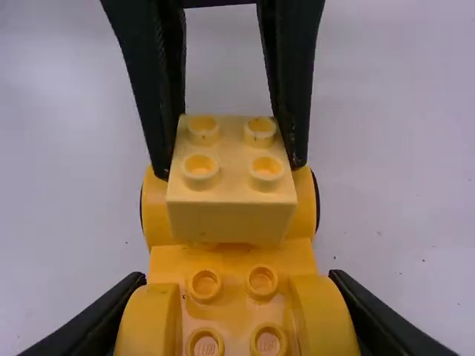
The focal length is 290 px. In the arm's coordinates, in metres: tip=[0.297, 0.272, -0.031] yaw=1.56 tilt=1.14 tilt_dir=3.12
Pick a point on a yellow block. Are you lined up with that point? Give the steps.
Yellow block: pixel (231, 193)
Spot straight below the gripper: (240, 288)
Offset right in the image ≈ -0.003 m
Offset up in the image ≈ 0.012 m
Image right, in the arm's axes = (cos(yaw), sin(yaw)) = (cos(1.56), sin(1.56)) = (0.011, 1.000)
Image up, in the arm's axes = (-sin(yaw), cos(yaw)) = (-1.000, 0.011)
Move = offset right × image right + offset up × image up = -0.003 × (0.011, 1.000) + 0.012 × (-1.000, 0.011) = (-0.012, -0.003) m
New position = tip + move = (0.297, 0.272) + (-0.012, -0.003) = (0.285, 0.269) m
Length of the move = √((-0.012)² + (-0.003)²) = 0.012 m
Lined up (within 0.02 m)? 0.012 < 0.02, so yes
